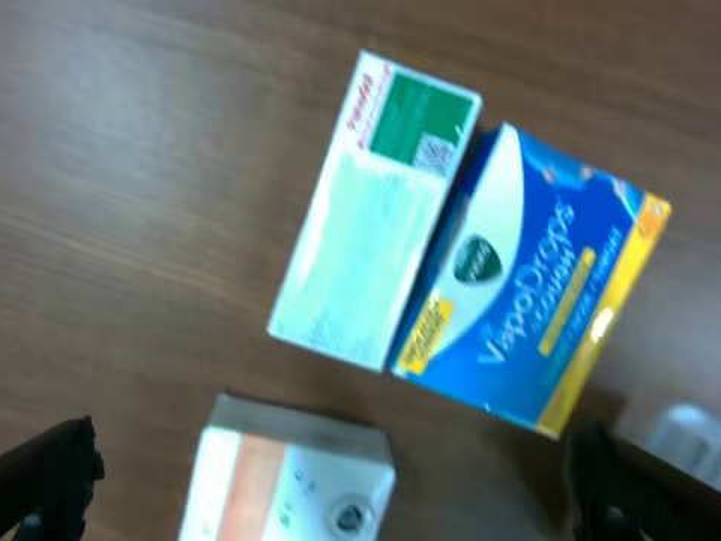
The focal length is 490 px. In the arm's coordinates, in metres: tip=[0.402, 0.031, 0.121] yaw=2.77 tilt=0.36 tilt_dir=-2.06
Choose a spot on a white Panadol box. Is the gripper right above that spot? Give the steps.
White Panadol box: pixel (410, 113)
Spot straight below the gripper: (318, 327)
Error right in the picture ≈ 0.036 m
Error up in the picture ≈ 0.086 m
Picture right, in the arm's axes = (cos(yaw), sin(yaw)) = (cos(2.77), sin(2.77)) = (-0.932, 0.363)
Picture up, in the arm's axes = (-sin(yaw), cos(yaw)) = (-0.363, -0.932)
Move = error right × picture right + error up × picture up = 0.036 × (-0.932, 0.363) + 0.086 × (-0.363, -0.932) = (-0.065, -0.067) m
Target = tip + move = (0.402, 0.031) + (-0.065, -0.067) = (0.337, -0.036) m
Length of the move = √((-0.065)² + (-0.067)²) = 0.093 m
Lined up (within 0.02 m)? 0.093 ≥ 0.02, so no
